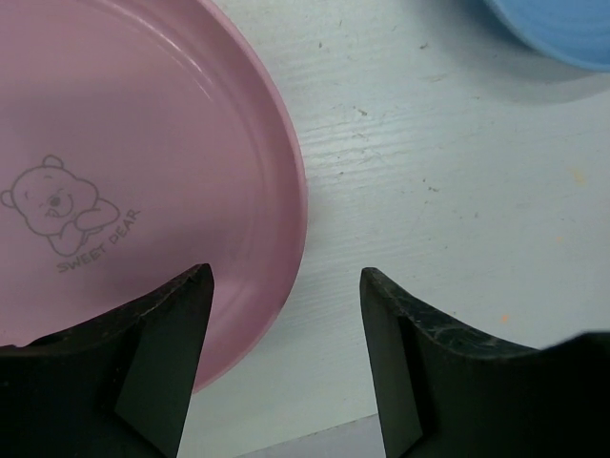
### In this wrist-cam shot, is the pink plate at (151, 157) on the left or the right side of the fingers?
Left

### How far in front of the end effector tip, along its axis, is the pink plate at (151, 157)? Roughly is fine.
Approximately 4cm

